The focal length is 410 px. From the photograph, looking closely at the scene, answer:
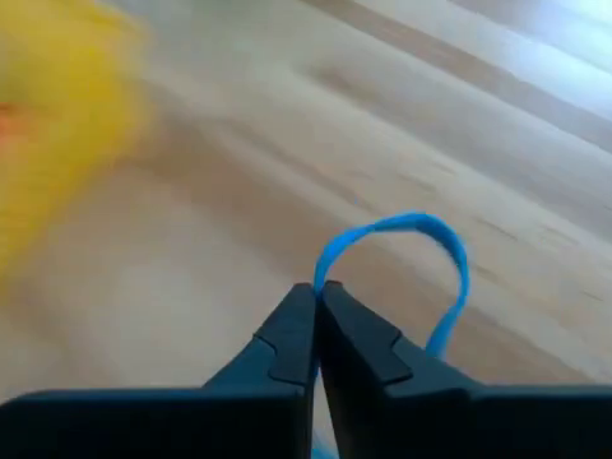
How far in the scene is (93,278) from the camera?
181 millimetres

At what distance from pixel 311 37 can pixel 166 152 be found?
10.2cm

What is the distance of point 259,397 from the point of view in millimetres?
34

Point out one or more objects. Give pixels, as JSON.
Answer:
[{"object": "thin blue rubber band", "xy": [400, 262]}]

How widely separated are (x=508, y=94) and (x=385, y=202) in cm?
8.8

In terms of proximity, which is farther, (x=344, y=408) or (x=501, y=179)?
(x=501, y=179)

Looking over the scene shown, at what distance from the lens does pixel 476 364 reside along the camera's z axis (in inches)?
6.77

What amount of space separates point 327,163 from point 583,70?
143 mm

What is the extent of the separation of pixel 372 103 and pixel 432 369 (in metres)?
0.173

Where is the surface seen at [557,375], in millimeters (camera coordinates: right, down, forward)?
(101, 59, 171)

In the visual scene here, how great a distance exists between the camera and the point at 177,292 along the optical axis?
0.590ft

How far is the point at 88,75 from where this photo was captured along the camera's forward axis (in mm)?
163

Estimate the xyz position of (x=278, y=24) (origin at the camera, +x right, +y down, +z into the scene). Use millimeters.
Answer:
(-16, -115, 230)

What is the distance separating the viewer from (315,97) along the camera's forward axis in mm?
214

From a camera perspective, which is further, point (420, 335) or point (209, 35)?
point (209, 35)

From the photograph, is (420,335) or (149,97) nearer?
(420,335)

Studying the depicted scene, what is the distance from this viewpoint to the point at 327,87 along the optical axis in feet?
0.710

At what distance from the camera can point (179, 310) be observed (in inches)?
6.98
